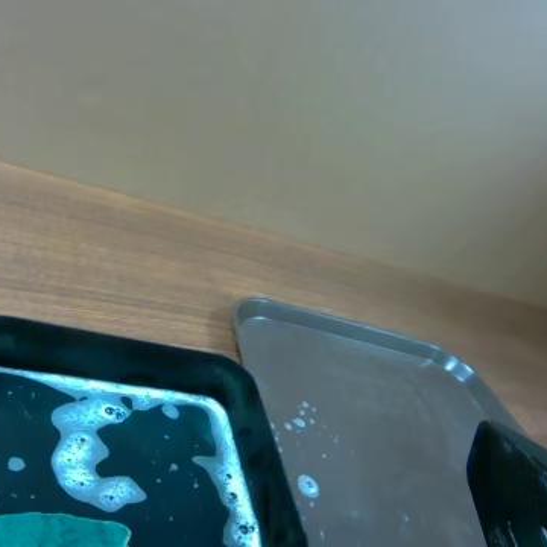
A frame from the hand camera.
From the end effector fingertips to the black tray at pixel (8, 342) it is 243 mm.
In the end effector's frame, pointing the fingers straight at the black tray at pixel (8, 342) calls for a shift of 132 mm to the left and 97 mm down.
